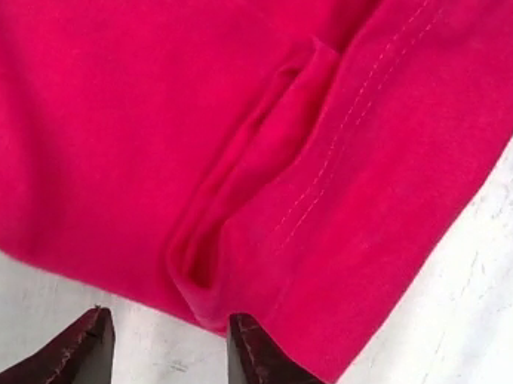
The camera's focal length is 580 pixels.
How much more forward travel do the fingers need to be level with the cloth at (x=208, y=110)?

8.0 centimeters more.

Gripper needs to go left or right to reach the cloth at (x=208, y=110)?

Confirmed: right.

